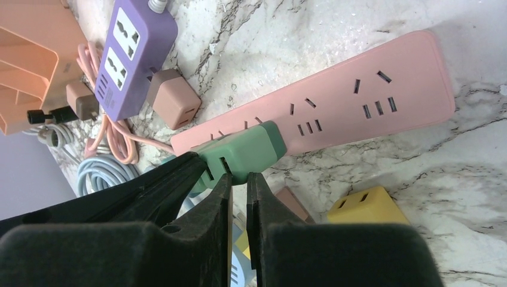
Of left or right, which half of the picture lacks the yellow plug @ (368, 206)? Left
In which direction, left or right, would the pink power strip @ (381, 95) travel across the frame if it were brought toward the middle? Left
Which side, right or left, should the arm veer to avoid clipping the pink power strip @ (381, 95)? Left
